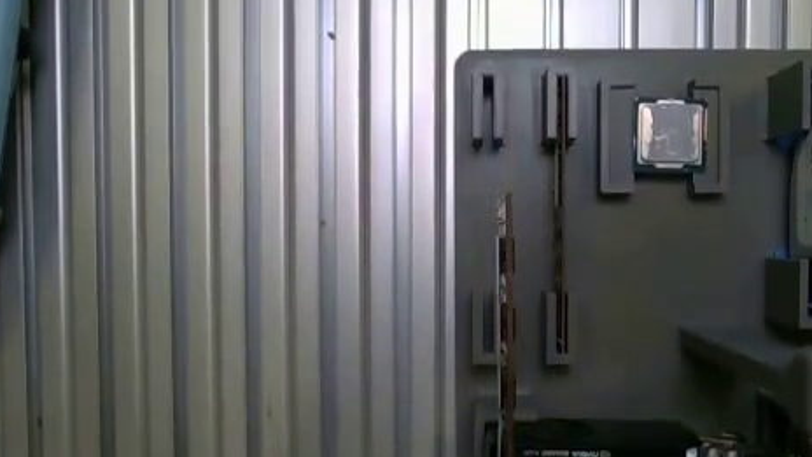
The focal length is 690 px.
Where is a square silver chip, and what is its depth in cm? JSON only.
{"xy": [669, 125], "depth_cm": 34.1}
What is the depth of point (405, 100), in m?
0.360
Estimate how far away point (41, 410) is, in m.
0.370
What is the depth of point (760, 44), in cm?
35.6
